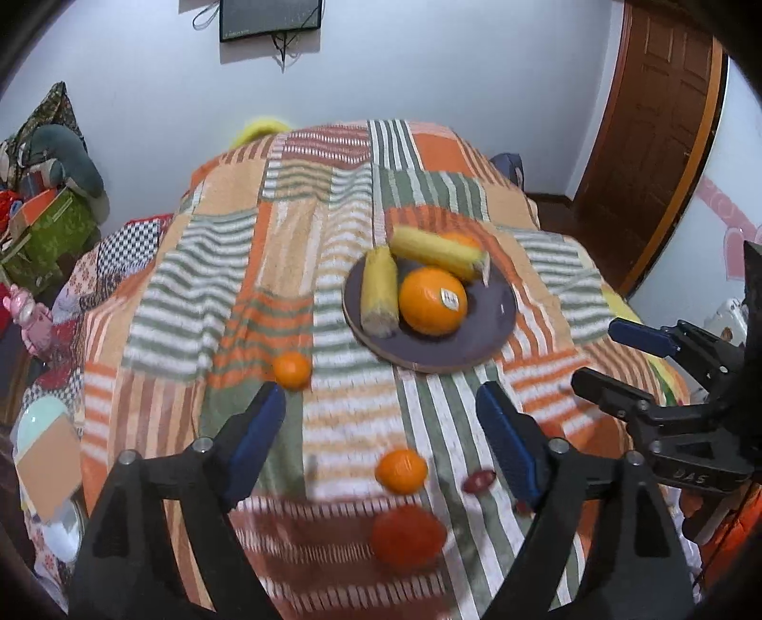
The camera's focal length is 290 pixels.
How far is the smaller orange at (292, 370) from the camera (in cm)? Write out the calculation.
Physical size ≈ 3.5 cm
Opposite edges: (292, 351), (292, 390)
Apparent size = 390 - 351 = 39 px
Depth = focal length · physical size / apparent size = 290 · 3.5 / 39 = 26.0 cm
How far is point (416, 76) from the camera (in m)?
1.029
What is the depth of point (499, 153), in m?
1.474
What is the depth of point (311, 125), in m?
1.095
